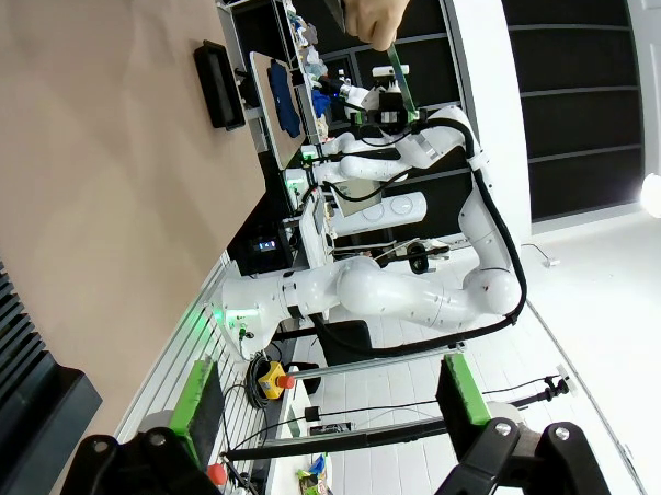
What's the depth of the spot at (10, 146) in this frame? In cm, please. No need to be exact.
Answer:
23cm
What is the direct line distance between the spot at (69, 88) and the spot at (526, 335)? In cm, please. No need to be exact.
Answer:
372cm
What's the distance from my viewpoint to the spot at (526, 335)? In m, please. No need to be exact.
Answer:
3.26m
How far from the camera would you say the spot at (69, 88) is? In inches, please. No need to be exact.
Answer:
12in
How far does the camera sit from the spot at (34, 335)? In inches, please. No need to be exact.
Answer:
8in
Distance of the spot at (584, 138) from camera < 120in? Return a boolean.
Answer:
false
